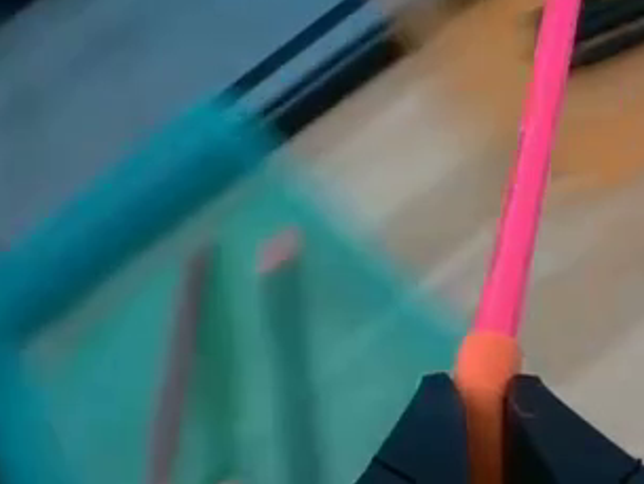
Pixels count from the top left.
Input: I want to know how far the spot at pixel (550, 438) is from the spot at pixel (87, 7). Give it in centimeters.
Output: 260.0 cm
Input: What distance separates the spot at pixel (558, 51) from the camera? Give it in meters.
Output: 0.139 m
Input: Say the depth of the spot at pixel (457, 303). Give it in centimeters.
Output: 33.6 cm
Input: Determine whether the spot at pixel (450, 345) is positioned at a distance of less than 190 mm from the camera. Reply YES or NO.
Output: NO
